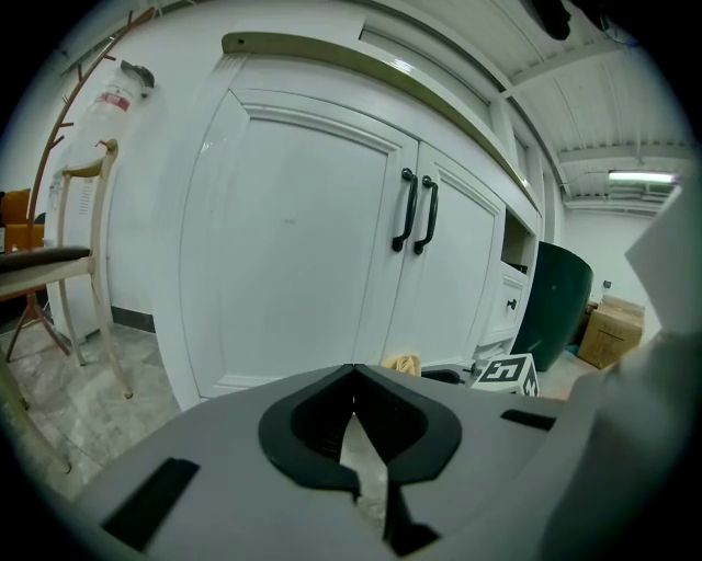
Need to know the nearer one: the surface at (460,285) or the surface at (310,353).
The surface at (310,353)
Say how far the surface at (393,233) is from the surface at (443,343).
0.251 meters
Find the distance between the surface at (224,344) and the camera.
0.174 meters
At what distance from the camera does the surface at (443,343) appear?
0.306 meters
What's the depth to the surface at (240,231)?
0.162 meters
distance from the surface at (224,344) to the surface at (460,285)?
0.399 meters
Tell me how far it is between the surface at (240,231) and the surface at (310,353).
0.178 meters
how far away is the surface at (363,258) from the camera in this shot
0.215 meters
